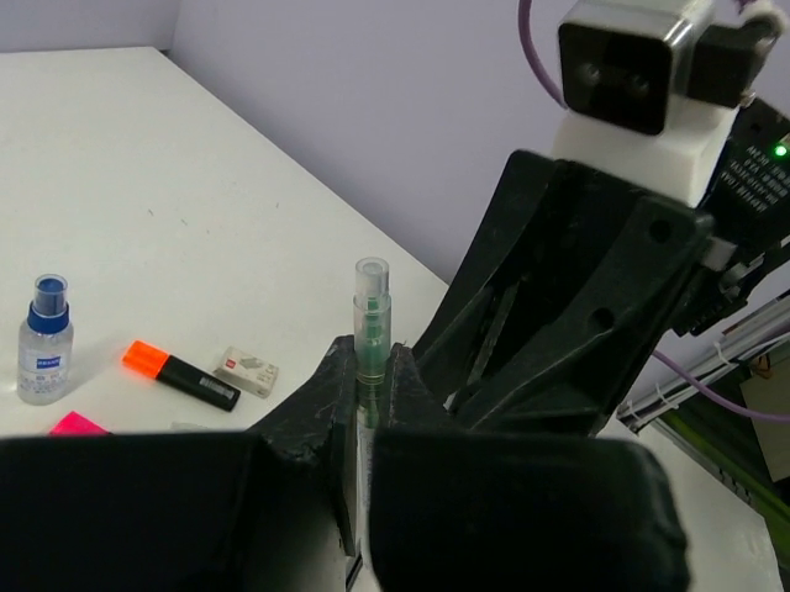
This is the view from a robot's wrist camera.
**how far away is the blue-capped bottle from the camera in this shot
(in inches) Digits only.**
12.8

**Fingertips to the green core, what's the distance? (in inches) Digits only.**
1.3

**gap between jaw tips and the orange-tipped black highlighter? (in inches) Digits only.**
13.5

**How far is the white eraser in front of your fingers, counting only the gripper's forward direction? (in inches) Digits only.**
6.4

